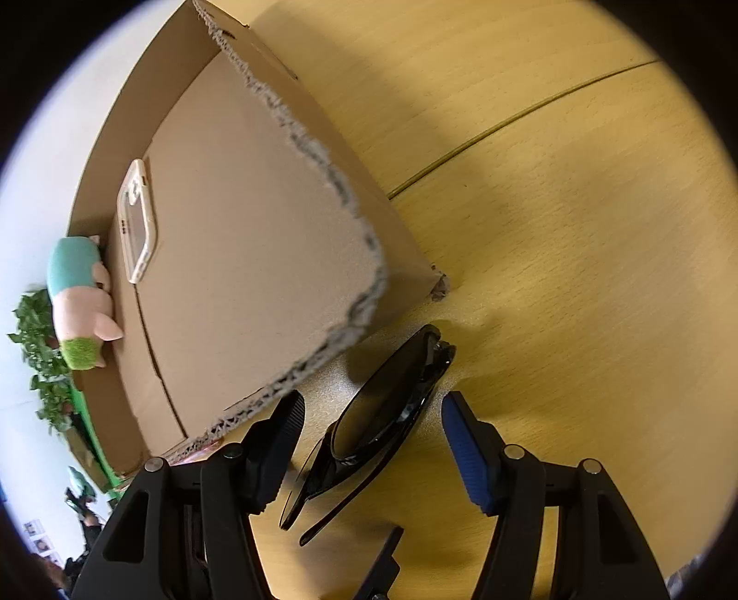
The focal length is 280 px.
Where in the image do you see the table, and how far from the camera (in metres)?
(577, 240), 0.092 metres

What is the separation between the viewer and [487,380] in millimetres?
113

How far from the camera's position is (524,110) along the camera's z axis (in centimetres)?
9.0

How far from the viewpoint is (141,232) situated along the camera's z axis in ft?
0.699

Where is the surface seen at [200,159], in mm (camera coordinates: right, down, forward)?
(-135, -127, 167)

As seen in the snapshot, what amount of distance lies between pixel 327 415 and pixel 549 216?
14.7 cm

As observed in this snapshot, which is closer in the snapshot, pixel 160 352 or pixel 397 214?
pixel 397 214

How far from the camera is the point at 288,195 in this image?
13.7cm

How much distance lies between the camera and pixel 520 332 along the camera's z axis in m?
0.106

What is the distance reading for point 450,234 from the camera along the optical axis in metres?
0.114

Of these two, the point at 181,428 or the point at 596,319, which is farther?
the point at 181,428

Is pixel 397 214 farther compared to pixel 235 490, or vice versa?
pixel 397 214

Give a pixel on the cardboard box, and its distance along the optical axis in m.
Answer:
(258,259), 0.148 m

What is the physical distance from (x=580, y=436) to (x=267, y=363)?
0.556ft

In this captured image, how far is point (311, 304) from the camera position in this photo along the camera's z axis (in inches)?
5.41

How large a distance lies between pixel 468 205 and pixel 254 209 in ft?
0.384

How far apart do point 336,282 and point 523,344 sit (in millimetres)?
88

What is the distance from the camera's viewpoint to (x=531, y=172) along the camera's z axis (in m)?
0.096

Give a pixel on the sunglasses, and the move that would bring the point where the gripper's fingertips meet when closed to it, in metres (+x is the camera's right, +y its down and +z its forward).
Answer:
(388, 411), offset (0.006, 0.003, -0.012)

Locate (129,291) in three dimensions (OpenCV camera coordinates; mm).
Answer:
(-277, -32, 235)
